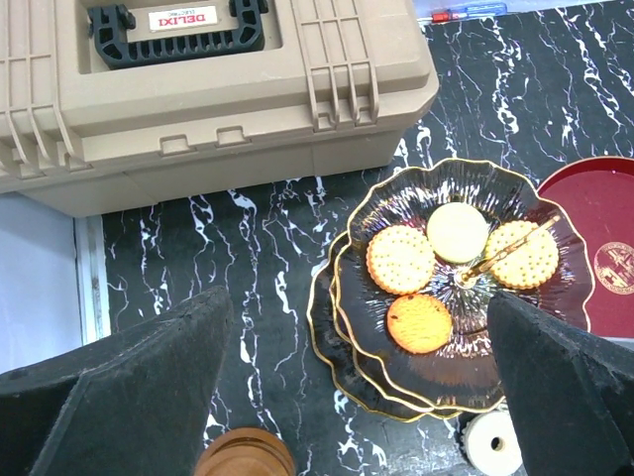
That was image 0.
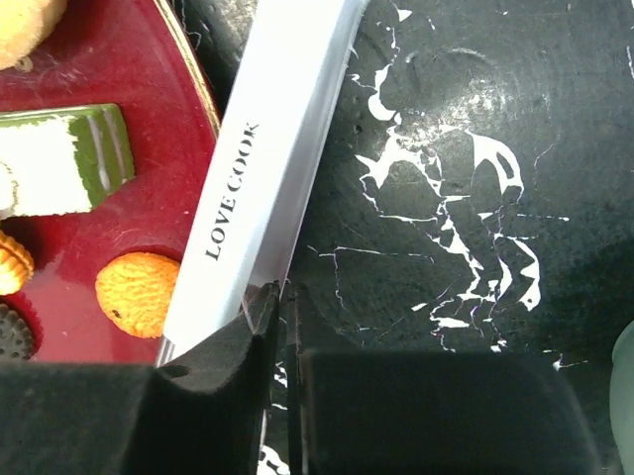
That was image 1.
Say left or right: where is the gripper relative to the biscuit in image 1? right
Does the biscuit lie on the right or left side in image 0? right
